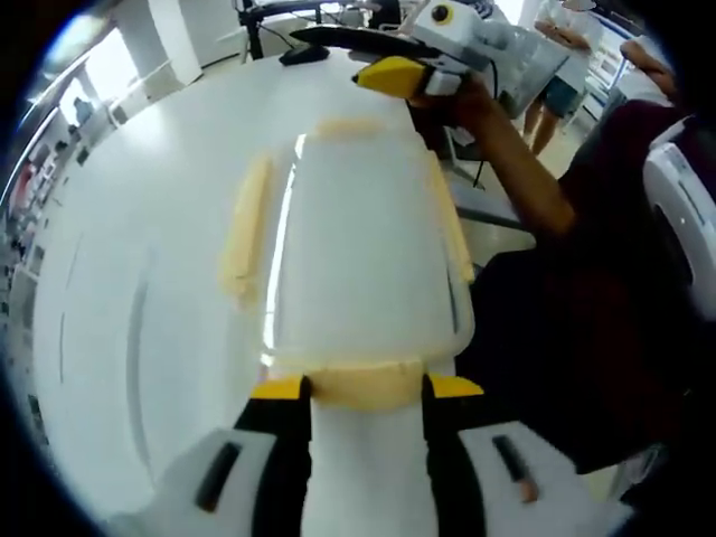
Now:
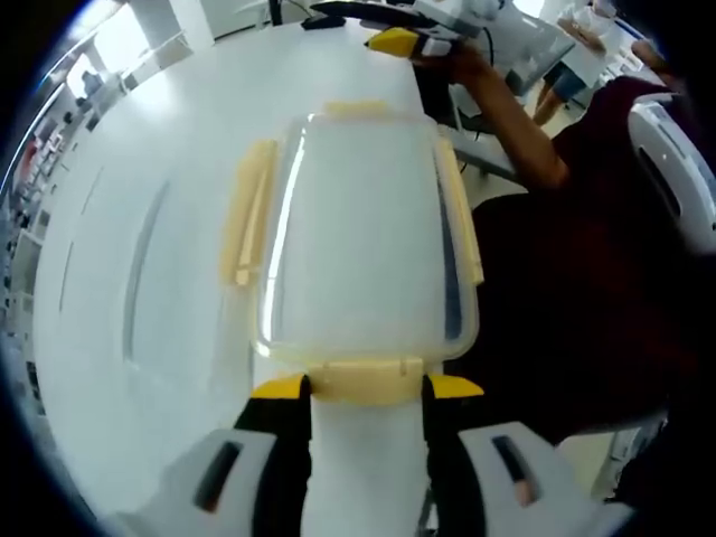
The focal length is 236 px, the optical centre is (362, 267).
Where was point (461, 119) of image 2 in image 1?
[455, 149]
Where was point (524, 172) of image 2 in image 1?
[529, 218]
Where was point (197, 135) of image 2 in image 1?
[167, 224]
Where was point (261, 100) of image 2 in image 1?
[233, 177]
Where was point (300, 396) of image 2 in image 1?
on the gripper
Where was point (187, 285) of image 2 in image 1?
[192, 422]
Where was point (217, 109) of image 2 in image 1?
[187, 185]
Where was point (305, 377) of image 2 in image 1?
on the gripper
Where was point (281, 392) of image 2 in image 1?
on the gripper
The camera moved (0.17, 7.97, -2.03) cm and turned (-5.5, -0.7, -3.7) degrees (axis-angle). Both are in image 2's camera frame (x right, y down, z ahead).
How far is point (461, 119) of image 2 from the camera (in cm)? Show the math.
Match in image 1: (455, 149)
Lens distortion: too large to triangulate
Depth by eye ~ 66.3 cm
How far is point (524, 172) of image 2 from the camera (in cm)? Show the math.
Match in image 1: (529, 218)
Lens distortion: too large to triangulate
Depth by eye ~ 30.9 cm
